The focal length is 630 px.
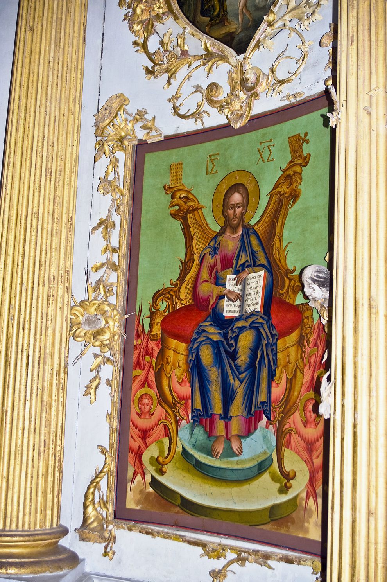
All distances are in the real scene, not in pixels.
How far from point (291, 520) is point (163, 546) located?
924 mm

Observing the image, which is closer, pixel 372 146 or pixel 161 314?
pixel 372 146

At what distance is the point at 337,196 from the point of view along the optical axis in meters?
3.25

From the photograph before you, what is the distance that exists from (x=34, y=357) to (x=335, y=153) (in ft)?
7.81

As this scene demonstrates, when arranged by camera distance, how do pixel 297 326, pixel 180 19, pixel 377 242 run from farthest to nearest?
1. pixel 180 19
2. pixel 297 326
3. pixel 377 242

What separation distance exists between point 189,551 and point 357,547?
54.1 inches

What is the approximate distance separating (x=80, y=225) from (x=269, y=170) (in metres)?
1.53

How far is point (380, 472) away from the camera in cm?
286

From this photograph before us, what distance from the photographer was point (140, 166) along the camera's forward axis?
4.69m

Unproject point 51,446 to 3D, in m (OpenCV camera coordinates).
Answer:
(-0.96, 1.06, 4.27)

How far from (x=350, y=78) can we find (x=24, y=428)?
2973 mm

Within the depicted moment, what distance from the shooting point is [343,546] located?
2.93 meters

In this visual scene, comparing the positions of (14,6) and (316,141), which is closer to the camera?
(316,141)

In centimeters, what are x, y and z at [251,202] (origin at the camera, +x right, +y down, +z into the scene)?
(39, -59, 416)

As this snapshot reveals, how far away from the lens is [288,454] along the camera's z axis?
145 inches

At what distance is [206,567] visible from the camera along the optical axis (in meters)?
3.84

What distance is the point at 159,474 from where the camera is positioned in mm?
4152

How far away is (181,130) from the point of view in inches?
180

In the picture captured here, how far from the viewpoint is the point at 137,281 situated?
451cm

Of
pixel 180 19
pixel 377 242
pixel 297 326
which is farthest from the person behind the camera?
pixel 180 19

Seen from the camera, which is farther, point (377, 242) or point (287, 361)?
point (287, 361)

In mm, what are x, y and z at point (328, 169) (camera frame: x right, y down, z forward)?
(819, -734, 3789)

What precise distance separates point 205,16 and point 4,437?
10.8 feet
